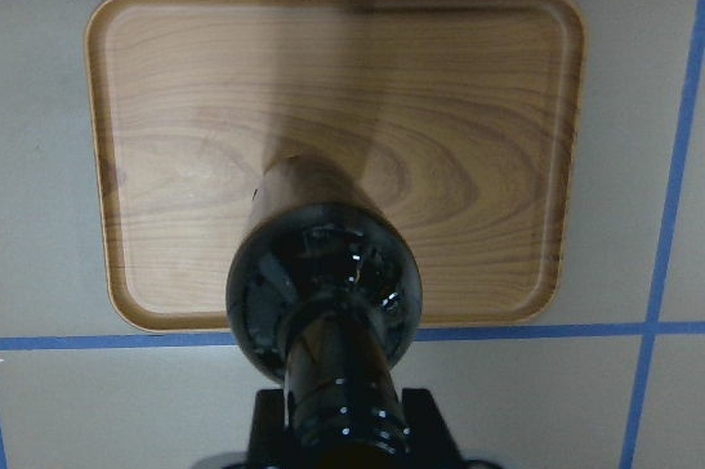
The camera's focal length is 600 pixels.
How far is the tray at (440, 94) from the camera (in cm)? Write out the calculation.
True size ≈ 31.2 cm
Edges: (97, 162), (571, 154)
Size in the image = √((571 - 97)² + (162 - 154)²) = 474 px
Distance from the camera = focal length × true size / size in the image = 600 × 31.2 / 474 = 39.5 cm
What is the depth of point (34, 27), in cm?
36.3
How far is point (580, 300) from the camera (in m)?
0.430
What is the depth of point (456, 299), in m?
0.423
